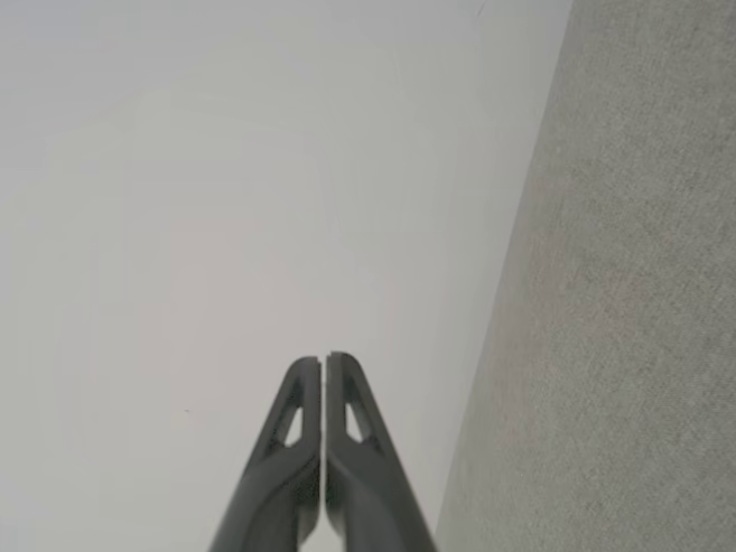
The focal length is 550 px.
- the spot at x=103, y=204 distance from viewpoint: 21.8 inches
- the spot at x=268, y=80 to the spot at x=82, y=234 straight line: 10.1 inches
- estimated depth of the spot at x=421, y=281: 25.7 inches
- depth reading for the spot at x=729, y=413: 7.4 inches
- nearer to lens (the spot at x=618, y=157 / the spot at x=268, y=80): the spot at x=618, y=157
